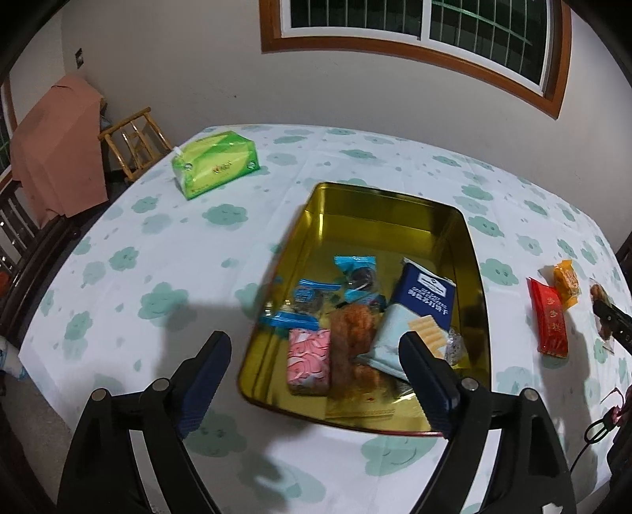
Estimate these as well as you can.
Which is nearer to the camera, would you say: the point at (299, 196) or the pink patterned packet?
The pink patterned packet.
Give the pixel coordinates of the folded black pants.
This photo doesn't show any folded black pants.
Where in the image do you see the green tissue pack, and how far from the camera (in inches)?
(216, 163), 13.1 inches
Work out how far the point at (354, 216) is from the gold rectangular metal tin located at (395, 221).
2.0 inches.
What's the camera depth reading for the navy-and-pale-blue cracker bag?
6.7 inches.
